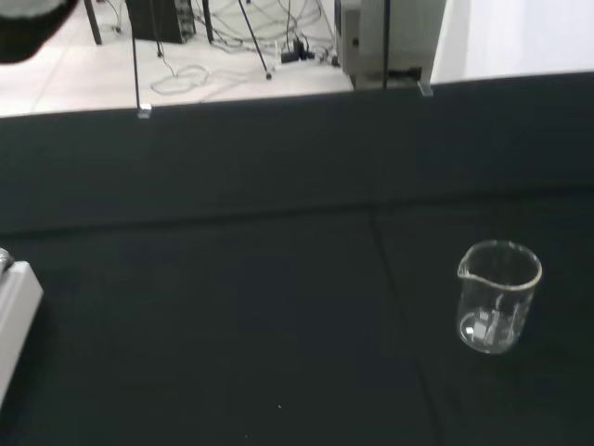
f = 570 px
The point at (234, 70) farther than the point at (218, 264) by? 7.1 feet.
camera to the point at (175, 279) distance pls 2.2 feet.
Distance of the point at (241, 393) from the lens? 1.8 feet.
So how far away from us is the point at (299, 57) in this picture? 9.5 feet.
Is the point at (355, 47) more in the foreground than the point at (174, 28)? Answer yes or no. Yes.
